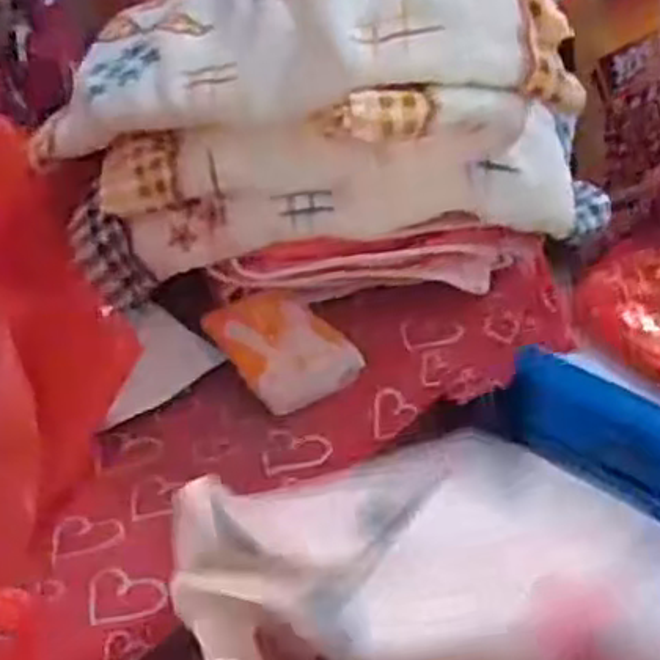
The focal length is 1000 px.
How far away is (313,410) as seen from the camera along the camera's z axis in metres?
0.506

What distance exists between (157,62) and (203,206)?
0.078m

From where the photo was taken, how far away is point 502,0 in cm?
46.4

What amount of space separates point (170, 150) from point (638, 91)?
1.515 ft

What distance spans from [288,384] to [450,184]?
0.423 ft

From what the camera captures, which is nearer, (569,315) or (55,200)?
(55,200)

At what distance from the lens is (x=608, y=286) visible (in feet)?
2.758

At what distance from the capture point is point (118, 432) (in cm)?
48.7

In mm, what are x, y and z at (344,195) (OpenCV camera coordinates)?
(7, -68, 512)

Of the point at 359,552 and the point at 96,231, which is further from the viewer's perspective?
the point at 96,231

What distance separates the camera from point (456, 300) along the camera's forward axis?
0.536m

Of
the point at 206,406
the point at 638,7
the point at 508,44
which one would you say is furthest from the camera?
the point at 638,7

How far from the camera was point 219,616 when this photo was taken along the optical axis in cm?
23.2

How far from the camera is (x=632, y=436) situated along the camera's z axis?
2.559ft

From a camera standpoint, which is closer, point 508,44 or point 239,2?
point 508,44

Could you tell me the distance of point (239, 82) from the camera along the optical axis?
482mm

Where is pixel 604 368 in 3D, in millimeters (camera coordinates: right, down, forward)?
(216, 31, 791)

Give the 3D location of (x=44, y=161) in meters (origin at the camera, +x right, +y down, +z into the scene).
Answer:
(-0.149, -0.088, 0.522)

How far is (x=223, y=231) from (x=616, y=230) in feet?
1.558

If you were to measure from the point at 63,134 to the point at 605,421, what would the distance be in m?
0.483

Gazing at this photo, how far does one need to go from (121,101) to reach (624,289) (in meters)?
0.482

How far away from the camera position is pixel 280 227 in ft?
1.688

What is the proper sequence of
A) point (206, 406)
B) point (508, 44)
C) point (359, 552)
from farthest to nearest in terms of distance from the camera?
point (206, 406)
point (508, 44)
point (359, 552)
